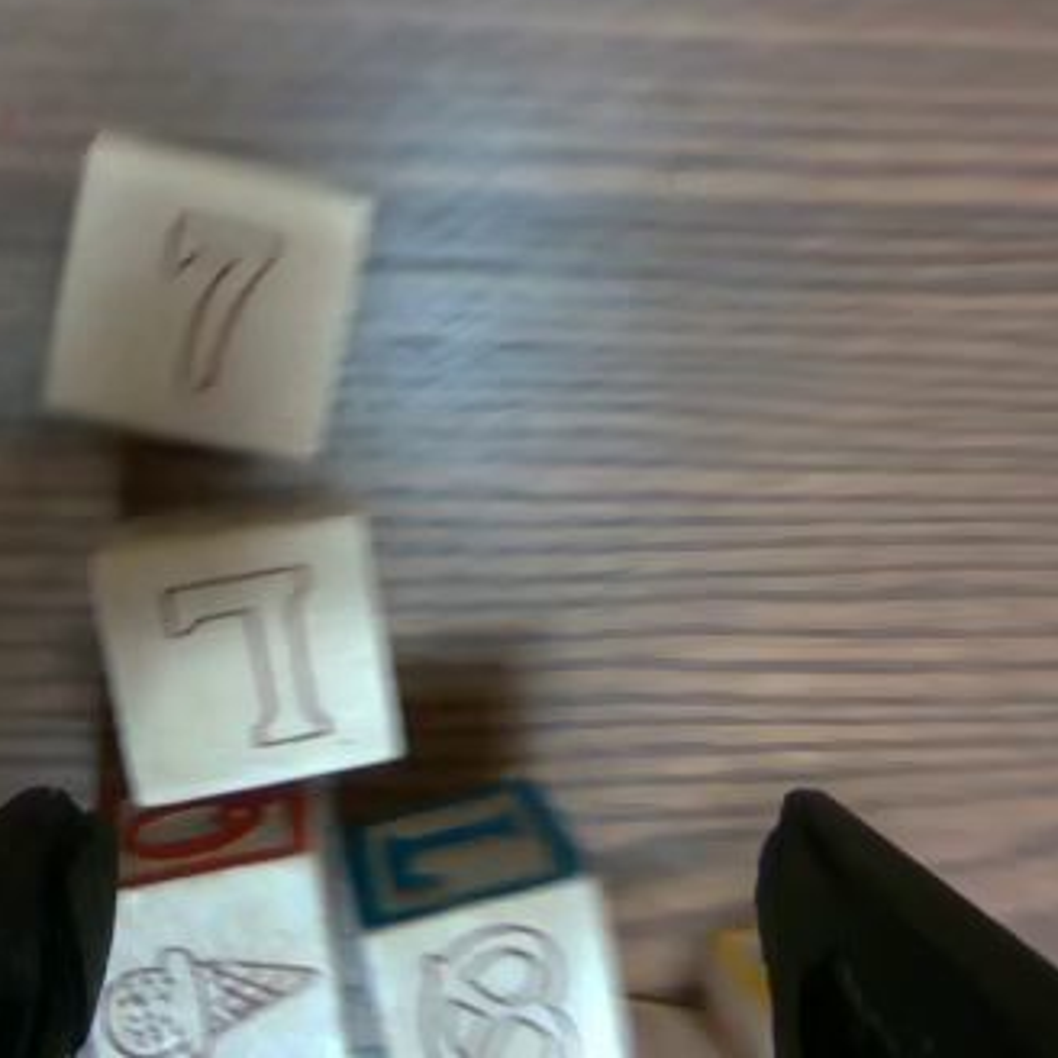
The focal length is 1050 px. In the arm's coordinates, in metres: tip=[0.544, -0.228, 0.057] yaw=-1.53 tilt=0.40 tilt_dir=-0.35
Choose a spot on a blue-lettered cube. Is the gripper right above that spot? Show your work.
Blue-lettered cube: pixel (485, 927)
Spot straight below the gripper: (355, 749)
Offset right in the image: about 0.016 m
Offset up in the image: about -0.023 m
Image right, in the arm's axes = (cos(yaw), sin(yaw)) = (cos(-1.53), sin(-1.53)) = (0.041, -0.999)
Image up, in the arm's axes = (-sin(yaw), cos(yaw)) = (0.999, 0.041)
Move = offset right * image right + offset up * image up = 0.016 * (0.041, -0.999) + (-0.023) * (0.999, 0.041) = (-0.022, -0.017) m
Goal = tip + move = (0.544, -0.228) + (-0.022, -0.017) = (0.522, -0.245) m
Distance to move = sqrt((-0.022)^2 + (-0.017)^2) = 0.028 m
Lined up (within 0.02 m)? 0.028 >= 0.02, so no
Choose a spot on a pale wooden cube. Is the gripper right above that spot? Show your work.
Pale wooden cube: pixel (214, 246)
Spot straight below the gripper: (355, 749)
Offset right in the image: about -0.016 m
Offset up in the image: about 0.057 m
Image right, in the arm's axes = (cos(yaw), sin(yaw)) = (cos(-1.53), sin(-1.53)) = (0.041, -0.999)
Image up, in the arm's axes = (-sin(yaw), cos(yaw)) = (0.999, 0.041)
Move = offset right * image right + offset up * image up = -0.016 * (0.041, -0.999) + 0.057 * (0.999, 0.041) = (0.056, 0.018) m
Goal = tip + move = (0.544, -0.228) + (0.056, 0.018) = (0.600, -0.210) m
Distance to move = sqrt(0.056^2 + 0.018^2) = 0.059 m
Lined up (within 0.02 m)? 0.059 >= 0.02, so no
